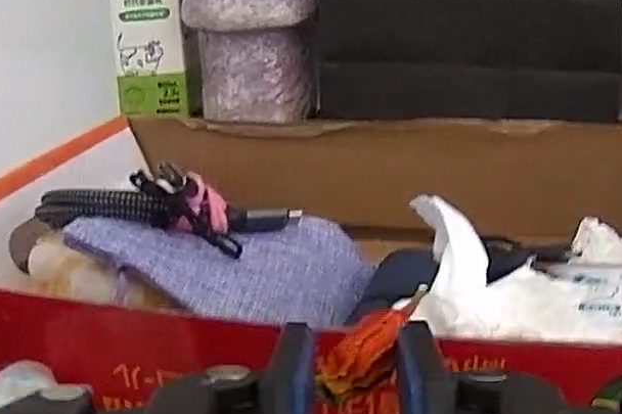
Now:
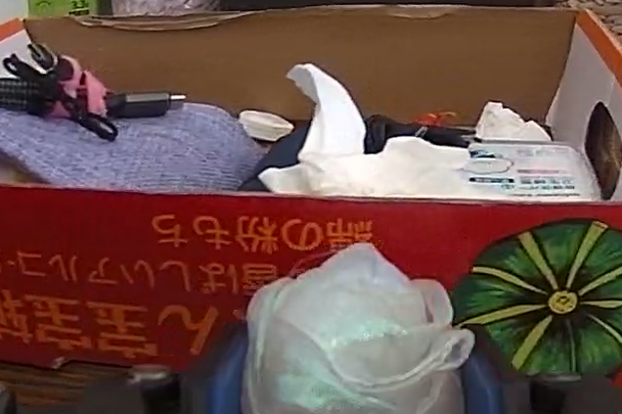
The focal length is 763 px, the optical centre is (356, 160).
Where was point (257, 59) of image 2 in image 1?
[363, 171]
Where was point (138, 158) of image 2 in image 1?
[263, 276]
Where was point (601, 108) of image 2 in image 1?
out of view
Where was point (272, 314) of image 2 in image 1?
out of view
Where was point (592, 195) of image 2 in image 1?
out of view
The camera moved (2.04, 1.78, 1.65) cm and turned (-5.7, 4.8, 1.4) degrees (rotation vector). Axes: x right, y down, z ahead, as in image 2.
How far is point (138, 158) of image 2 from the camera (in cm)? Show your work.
Same point in image 1: (263, 276)
Lens distortion: too large to triangulate
Depth by eye ≈ 27.1 cm
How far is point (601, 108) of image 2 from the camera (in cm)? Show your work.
Same point in image 1: out of view, so can't triangulate
Depth by eye ≈ 31.2 cm
